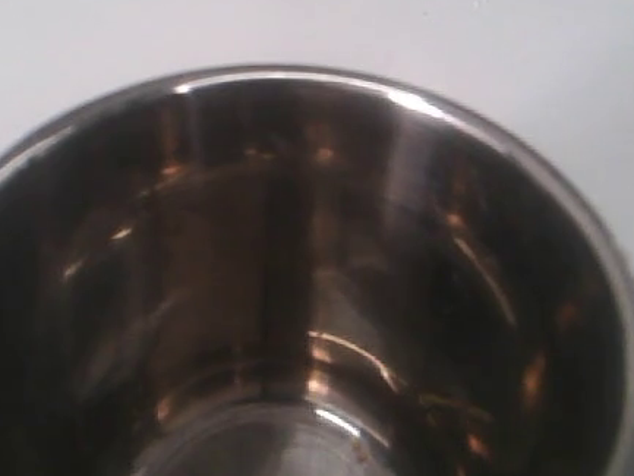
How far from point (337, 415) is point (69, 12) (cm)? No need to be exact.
24 cm
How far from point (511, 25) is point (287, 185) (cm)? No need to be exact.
18 cm
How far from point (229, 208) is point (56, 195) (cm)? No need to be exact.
3 cm
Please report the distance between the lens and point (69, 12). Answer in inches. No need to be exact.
11 in
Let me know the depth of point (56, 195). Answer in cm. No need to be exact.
10 cm
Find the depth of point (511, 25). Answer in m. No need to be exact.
0.26 m
